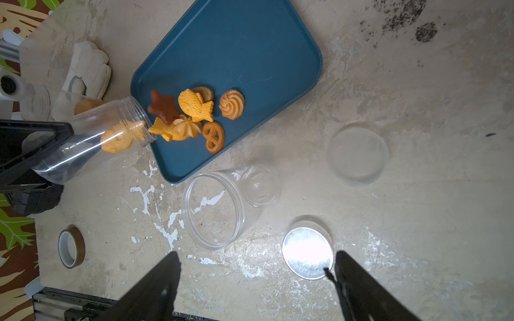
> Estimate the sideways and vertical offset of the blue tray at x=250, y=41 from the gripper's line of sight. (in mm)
Left 10 millimeters, up 115 millimeters.
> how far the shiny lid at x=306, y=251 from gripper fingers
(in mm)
Approximately 165 millimeters.
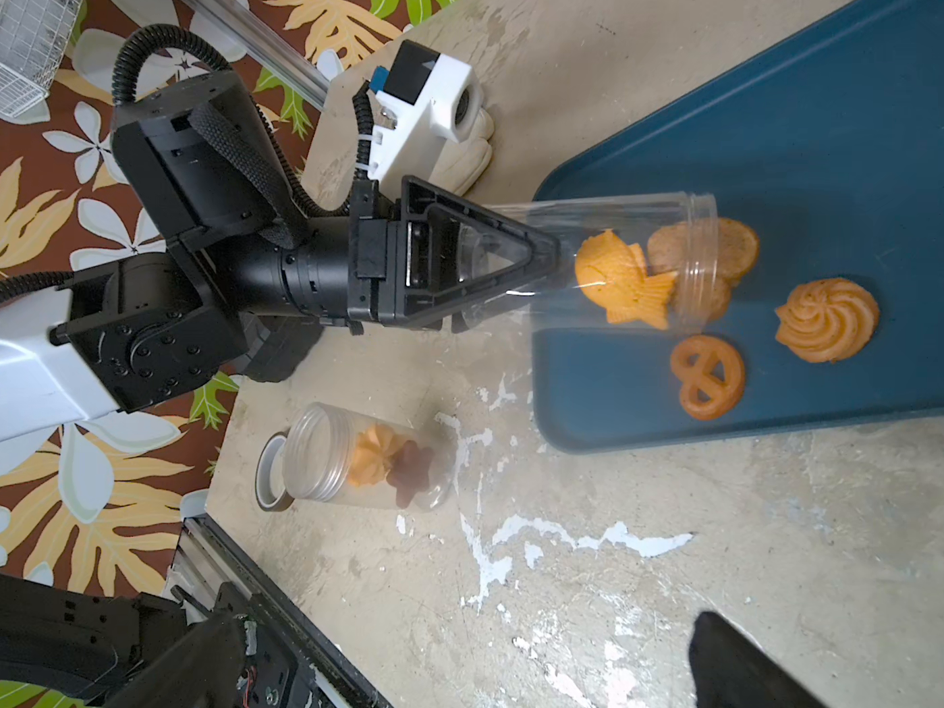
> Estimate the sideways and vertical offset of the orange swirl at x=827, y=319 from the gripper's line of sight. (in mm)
Right 181 millimeters, up 12 millimeters.
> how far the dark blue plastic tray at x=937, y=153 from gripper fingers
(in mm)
Approximately 308 millimeters.
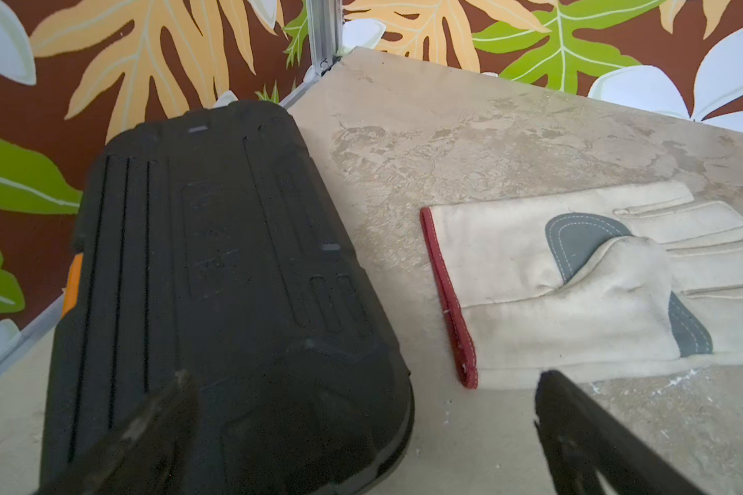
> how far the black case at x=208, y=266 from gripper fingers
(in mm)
Approximately 110 millimeters.
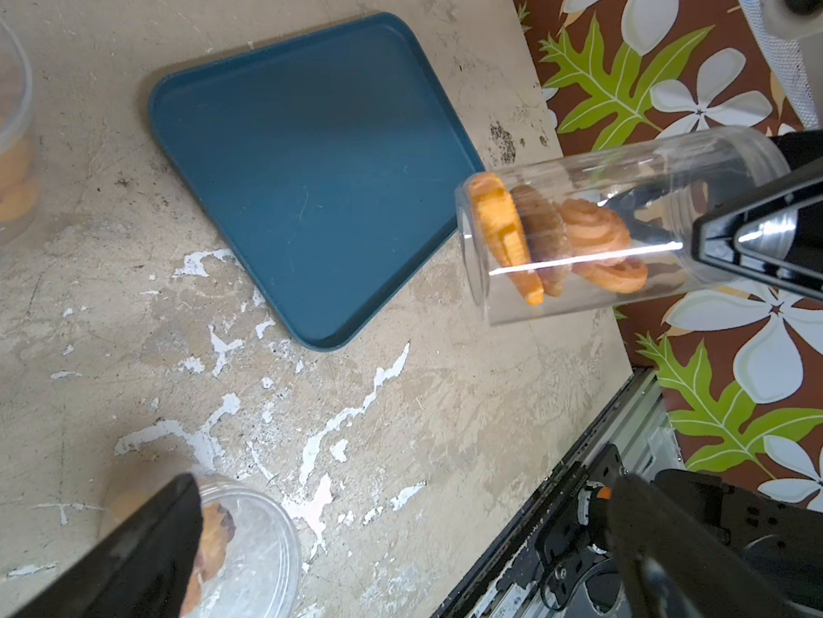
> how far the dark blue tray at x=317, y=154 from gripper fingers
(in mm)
Approximately 312 millimeters.
